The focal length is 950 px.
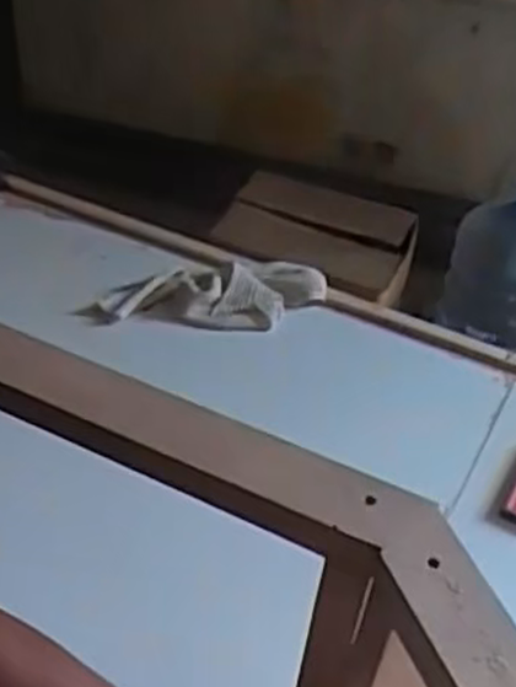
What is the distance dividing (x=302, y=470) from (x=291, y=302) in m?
0.658

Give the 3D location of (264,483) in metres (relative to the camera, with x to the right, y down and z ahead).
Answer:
(0.004, 0.079, 0.534)

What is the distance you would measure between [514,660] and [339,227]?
6.368 ft

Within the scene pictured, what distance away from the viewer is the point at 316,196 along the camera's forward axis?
248.5 centimetres

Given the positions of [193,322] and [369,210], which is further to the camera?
[369,210]

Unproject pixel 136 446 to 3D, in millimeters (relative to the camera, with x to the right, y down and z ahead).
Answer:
(-71, 60, 552)

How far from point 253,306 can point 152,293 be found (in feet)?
0.404

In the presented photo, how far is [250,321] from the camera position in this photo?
1.141 m

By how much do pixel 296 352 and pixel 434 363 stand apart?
161mm

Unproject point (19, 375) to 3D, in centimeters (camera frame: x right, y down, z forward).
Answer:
(-14.7, 2.0, 58.3)

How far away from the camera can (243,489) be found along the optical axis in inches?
20.95

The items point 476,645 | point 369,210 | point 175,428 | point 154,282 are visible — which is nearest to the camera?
point 476,645

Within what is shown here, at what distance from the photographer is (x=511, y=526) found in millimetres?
919

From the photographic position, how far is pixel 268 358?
1139mm

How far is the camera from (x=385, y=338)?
1154mm

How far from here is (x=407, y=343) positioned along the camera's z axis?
1147mm

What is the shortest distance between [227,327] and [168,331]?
70mm

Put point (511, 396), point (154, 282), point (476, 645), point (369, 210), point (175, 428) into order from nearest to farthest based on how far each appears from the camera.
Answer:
point (476, 645) < point (175, 428) < point (511, 396) < point (154, 282) < point (369, 210)

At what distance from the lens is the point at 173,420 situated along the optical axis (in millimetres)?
558

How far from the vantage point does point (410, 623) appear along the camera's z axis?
0.471 meters

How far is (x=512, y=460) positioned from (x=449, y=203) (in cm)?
188.9

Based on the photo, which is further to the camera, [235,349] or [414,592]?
[235,349]

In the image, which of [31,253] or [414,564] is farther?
[31,253]
